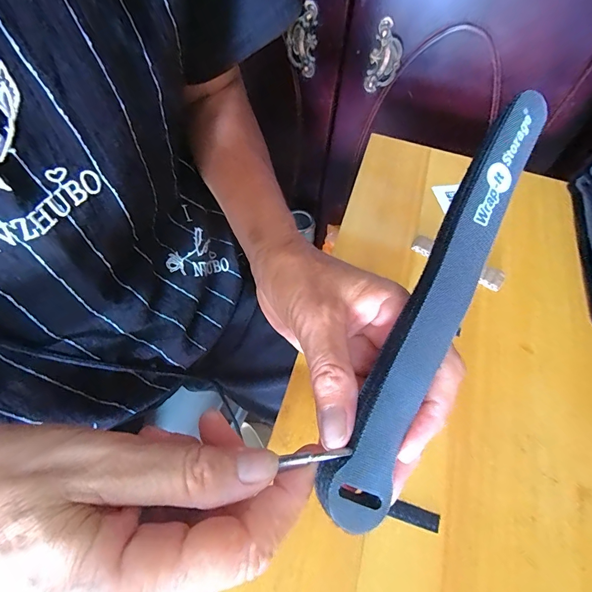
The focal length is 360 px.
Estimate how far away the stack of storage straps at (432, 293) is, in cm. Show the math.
Edges: (521, 93), (343, 530)
Actual span: about 20.0 cm
Span in the image = sqrt((521 - 343)^2 + (530 - 93)^2) = 472 px
Depth = focal length * actual span / span in the image = 360 * 20.0 / 472 = 15.3 cm
